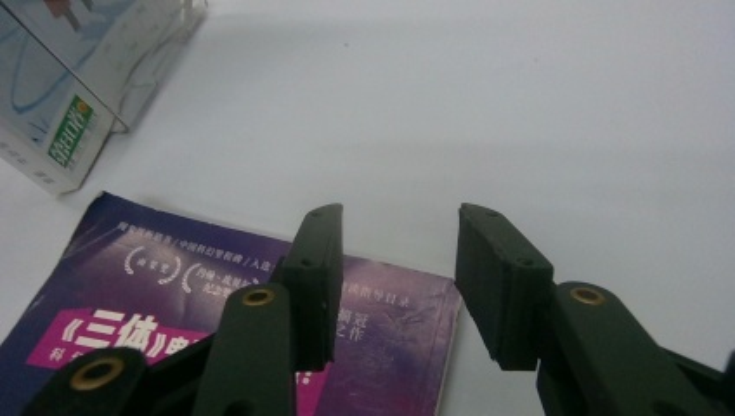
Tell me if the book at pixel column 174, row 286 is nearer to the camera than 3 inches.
no

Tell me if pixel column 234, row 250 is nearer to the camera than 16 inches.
yes

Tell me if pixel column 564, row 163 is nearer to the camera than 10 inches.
yes

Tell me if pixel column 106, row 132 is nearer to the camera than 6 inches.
no

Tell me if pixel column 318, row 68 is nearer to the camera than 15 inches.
yes

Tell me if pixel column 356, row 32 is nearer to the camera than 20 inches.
yes

